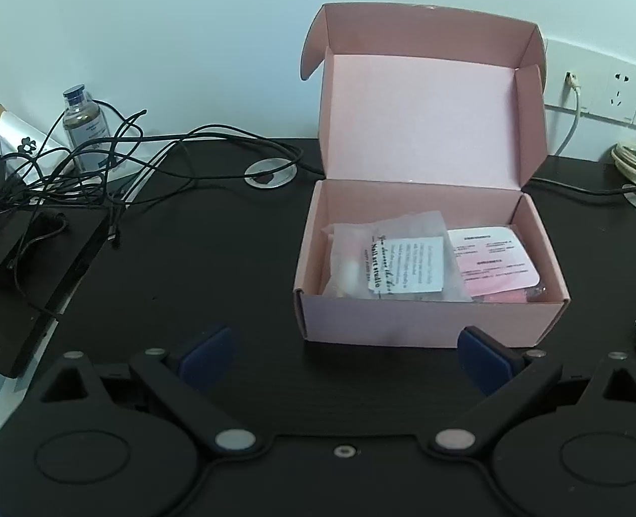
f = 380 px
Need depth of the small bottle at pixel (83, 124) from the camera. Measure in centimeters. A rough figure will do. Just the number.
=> 45
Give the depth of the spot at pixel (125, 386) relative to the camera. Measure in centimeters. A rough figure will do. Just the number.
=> 8
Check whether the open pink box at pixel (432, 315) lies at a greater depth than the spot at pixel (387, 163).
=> no
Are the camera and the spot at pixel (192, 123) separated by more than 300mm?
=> yes
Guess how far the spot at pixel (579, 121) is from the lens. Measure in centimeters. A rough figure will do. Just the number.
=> 40
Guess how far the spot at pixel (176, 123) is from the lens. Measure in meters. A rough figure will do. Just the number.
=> 0.49
